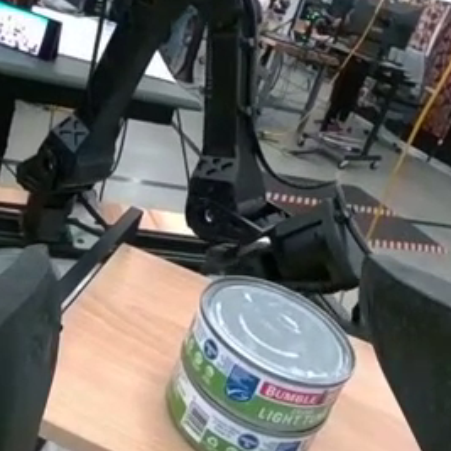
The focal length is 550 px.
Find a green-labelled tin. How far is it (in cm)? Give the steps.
Pixel: (266, 353)
Edge pixels: (196, 319), (338, 391)
Size in the image = √((338 - 196)² + (391 - 319)²) = 159 px
True size ≈ 7.0 cm
Distance = focal length · true size / size in the image = 550 · 7.0 / 159 = 24.2 cm
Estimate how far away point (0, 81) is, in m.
0.91
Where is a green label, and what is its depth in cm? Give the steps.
Pixel: (281, 406)
Edge pixels: (183, 351), (325, 419)
Size in the image = √((325 - 183)² + (419 - 351)²) = 157 px
True size ≈ 7.2 cm
Distance = focal length · true size / size in the image = 550 · 7.2 / 157 = 25.2 cm
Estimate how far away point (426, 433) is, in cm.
8.5
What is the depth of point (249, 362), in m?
0.24
